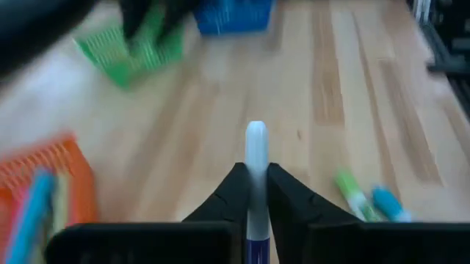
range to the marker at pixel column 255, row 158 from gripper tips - 0.5 in
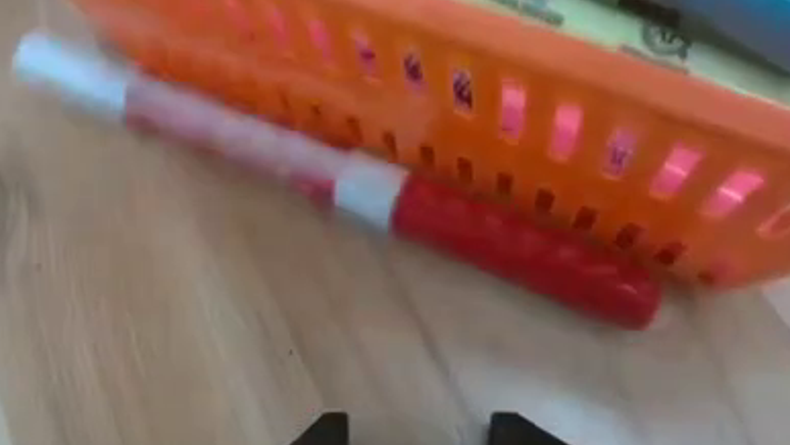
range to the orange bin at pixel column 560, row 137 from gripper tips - 2.0 in
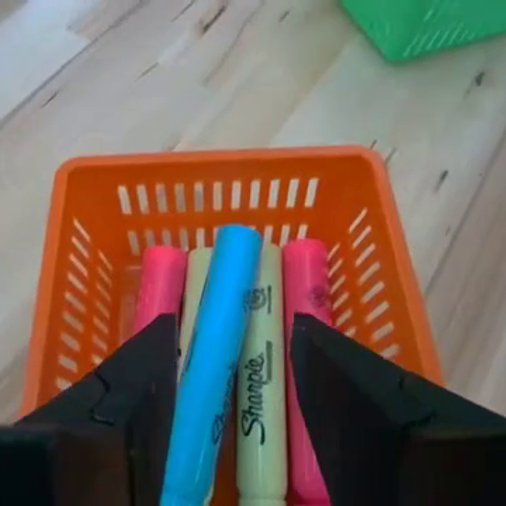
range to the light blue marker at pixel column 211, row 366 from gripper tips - 1.6 in
